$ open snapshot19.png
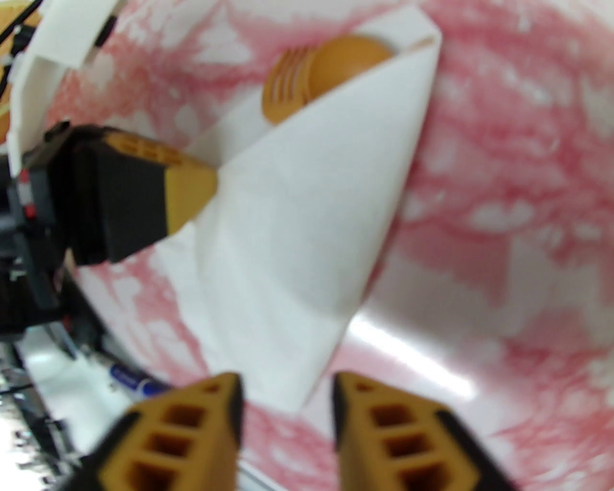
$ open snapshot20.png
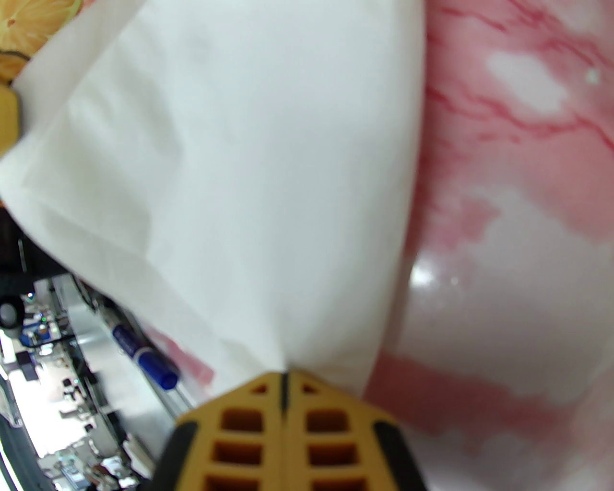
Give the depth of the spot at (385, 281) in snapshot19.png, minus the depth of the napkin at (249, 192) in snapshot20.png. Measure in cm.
4.7cm

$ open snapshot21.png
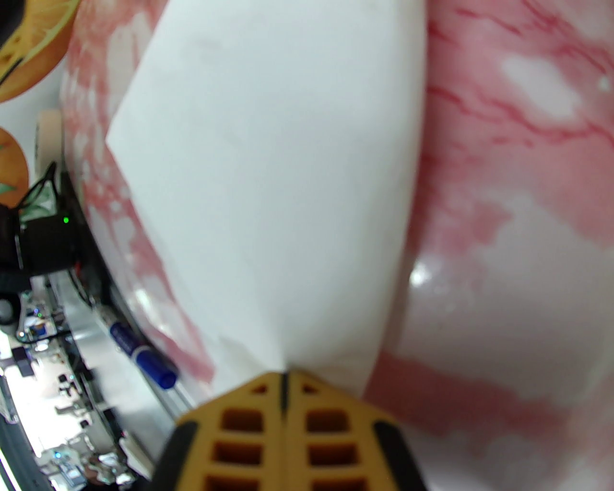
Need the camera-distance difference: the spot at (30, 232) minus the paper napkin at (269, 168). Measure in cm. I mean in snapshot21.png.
14.8cm

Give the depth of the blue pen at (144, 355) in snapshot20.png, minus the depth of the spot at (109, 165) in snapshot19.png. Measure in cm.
6.5cm

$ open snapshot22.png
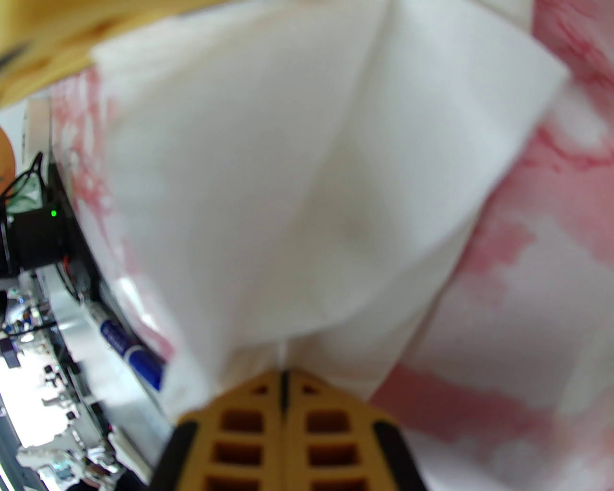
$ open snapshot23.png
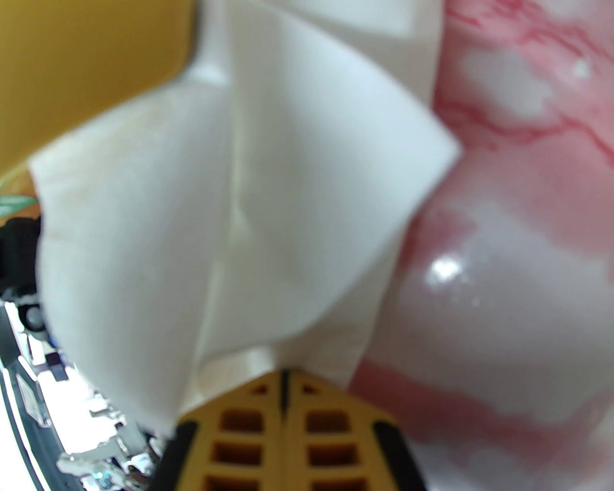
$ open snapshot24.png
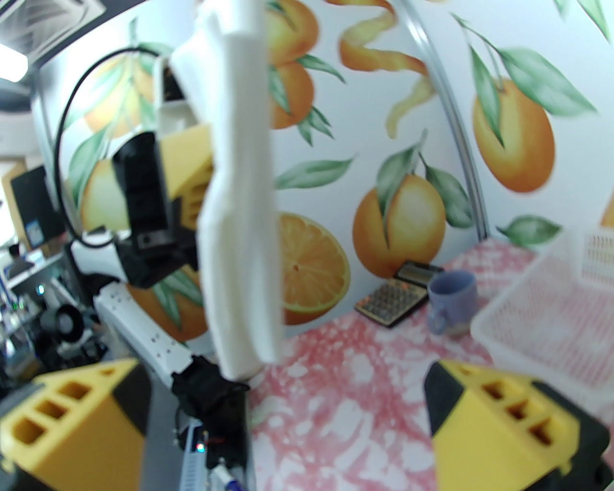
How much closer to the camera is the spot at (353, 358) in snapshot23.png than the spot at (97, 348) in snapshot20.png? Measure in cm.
32.9cm

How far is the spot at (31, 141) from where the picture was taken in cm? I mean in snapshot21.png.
42.0cm

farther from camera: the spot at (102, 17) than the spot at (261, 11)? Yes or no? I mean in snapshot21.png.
yes

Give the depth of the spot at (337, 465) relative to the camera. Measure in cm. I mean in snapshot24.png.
33.2cm

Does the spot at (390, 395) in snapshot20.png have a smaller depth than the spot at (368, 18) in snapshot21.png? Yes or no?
no

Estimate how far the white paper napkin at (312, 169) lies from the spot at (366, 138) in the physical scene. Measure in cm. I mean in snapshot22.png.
1.6cm

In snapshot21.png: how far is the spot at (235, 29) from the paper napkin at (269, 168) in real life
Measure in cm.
4.8cm

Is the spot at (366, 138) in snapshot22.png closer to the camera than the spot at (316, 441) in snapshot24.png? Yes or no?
yes

